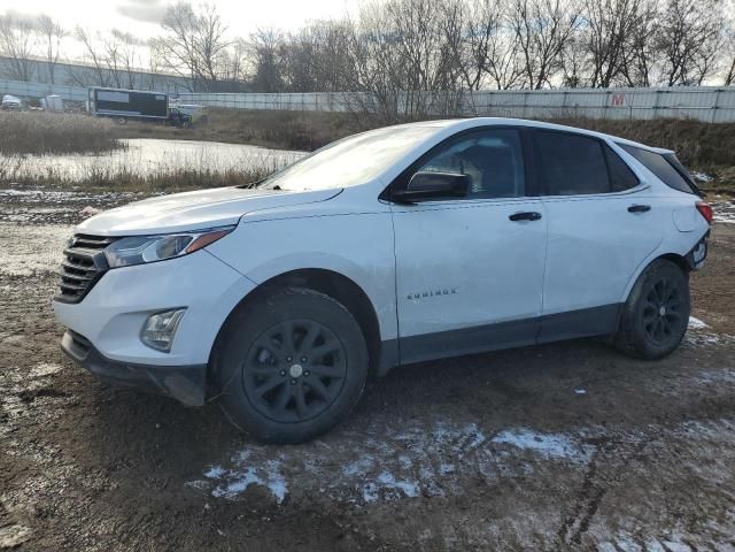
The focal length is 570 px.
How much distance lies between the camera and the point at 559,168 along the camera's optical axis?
411 cm

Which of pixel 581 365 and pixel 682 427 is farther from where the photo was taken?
pixel 581 365

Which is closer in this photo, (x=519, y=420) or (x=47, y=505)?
(x=47, y=505)

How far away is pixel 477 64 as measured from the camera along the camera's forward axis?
42.5 meters

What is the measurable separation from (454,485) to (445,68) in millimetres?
28865

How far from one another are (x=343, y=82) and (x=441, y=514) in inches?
1206

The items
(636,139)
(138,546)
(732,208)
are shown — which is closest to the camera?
(138,546)

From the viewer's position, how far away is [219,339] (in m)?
2.93

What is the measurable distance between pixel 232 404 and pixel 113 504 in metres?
0.69

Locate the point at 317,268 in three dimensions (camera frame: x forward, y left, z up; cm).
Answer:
(306, 27, 4)

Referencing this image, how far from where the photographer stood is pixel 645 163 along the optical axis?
4668 mm

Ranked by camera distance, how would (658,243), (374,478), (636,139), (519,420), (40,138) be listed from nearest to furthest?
(374,478), (519,420), (658,243), (40,138), (636,139)

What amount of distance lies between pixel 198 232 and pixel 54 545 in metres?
1.48

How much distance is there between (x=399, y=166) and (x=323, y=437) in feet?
5.41

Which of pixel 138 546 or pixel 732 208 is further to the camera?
pixel 732 208

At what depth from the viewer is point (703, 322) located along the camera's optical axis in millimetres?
5664

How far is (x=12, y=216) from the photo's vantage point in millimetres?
9922

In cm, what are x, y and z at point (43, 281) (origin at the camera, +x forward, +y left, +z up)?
(610, 345, -5)

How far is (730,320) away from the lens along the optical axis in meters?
5.76

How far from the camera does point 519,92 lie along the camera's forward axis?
1476 inches

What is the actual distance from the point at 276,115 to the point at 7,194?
49582 millimetres

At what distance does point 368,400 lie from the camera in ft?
12.3

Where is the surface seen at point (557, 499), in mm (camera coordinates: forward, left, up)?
(2777, -920, -1081)
